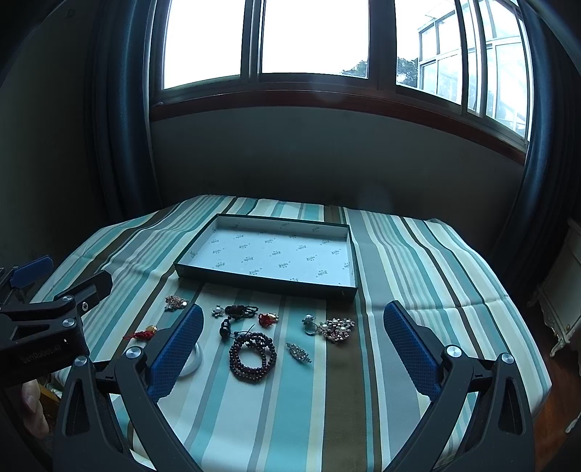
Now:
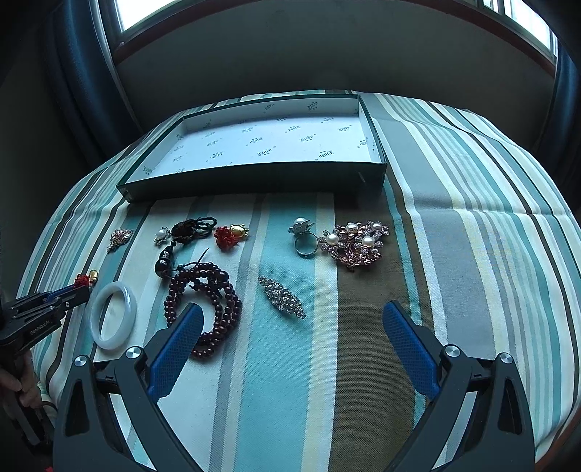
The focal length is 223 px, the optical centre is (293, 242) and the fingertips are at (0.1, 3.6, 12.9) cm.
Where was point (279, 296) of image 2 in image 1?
[298, 352]
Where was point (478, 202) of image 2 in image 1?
[415, 304]
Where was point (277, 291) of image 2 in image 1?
[296, 350]
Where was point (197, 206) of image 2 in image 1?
[241, 295]
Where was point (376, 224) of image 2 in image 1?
[347, 320]
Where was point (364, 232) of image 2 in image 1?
[341, 324]
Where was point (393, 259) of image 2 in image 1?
[355, 338]
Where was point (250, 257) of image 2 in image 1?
[279, 332]
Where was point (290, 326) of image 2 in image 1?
[302, 367]
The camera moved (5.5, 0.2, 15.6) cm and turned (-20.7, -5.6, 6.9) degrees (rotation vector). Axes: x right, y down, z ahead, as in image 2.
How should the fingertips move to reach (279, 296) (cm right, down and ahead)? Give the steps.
In image 1: (298, 352)
Lens distortion: small
With the camera's turn undone = (298, 352) rotated by (20.7, 5.6, -6.9) degrees = (326, 262)
Disparity in x = 326 - 279 = 47 px
Pixels from centre = 326 - 293 = 33 px
Depth = (focal length * move right - pixels from centre * move ahead) / disparity = (223 * 5.5 - 33 * 15.6) / 47 = (1226.5 - 514.8) / 47 = 711.7 / 47 = 15.1 cm
Right of the camera = (x - centre x) * depth / focal length = (279 - 293) * 15.1 / 223 = -0.9 cm
Down from the camera = (y - centre y) * depth / focal length = (296 - 242) * 15.1 / 223 = 3.7 cm
Offset = (right, down, depth) - fingertips = (-0.9, 3.7, 15.1) - (0.1, 3.6, 12.9) = (-1.0, 0.1, 2.2) cm
Between the fingers? no
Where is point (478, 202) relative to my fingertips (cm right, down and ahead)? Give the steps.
In image 1: (415, 304)
Lens distortion: too large to triangulate
Depth by eye ~ 17.8 cm
Right of the camera ~ 20.2 cm
Down from the camera ~ -4.5 cm
Offset = (right, down, depth) - fingertips = (20.2, -4.5, 17.8) - (0.1, 3.6, 12.9) = (20.1, -8.1, 4.9) cm
Between the fingers? no
